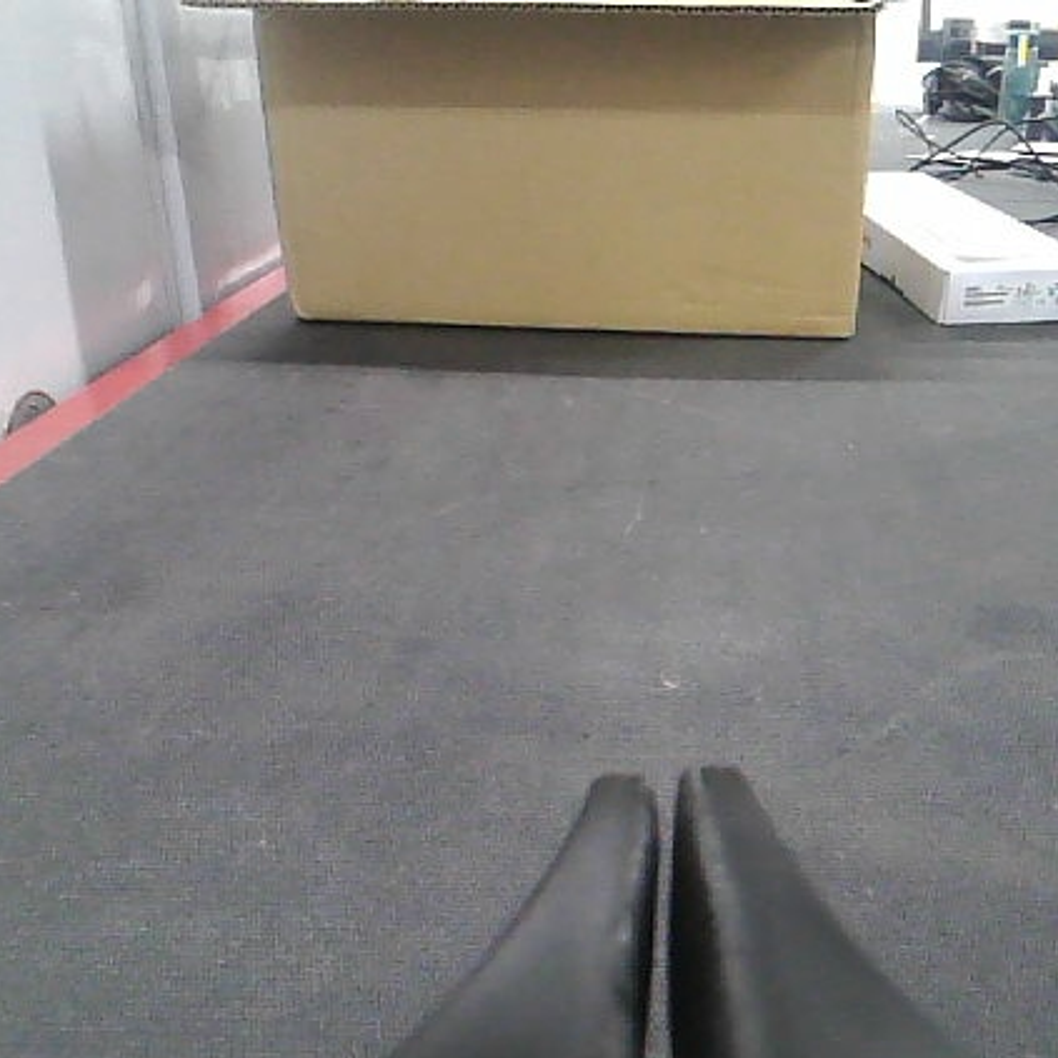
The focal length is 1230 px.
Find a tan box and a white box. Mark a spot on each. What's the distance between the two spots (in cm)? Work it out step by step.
Tan box: at (626, 163), depth ≈ 93.5 cm
White box: at (964, 261), depth ≈ 104.8 cm
Gap in the image plane ≈ 28.4 cm
Depth gap = 104.8 - 93.5 = 11.3 cm
Straight-line distance = √(gap in the image plane² + depth gap²) = √(28.4² + 11.3²) = 30.6 cm
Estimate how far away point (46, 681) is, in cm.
47.9
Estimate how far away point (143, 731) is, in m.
0.447
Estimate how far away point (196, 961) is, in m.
0.342
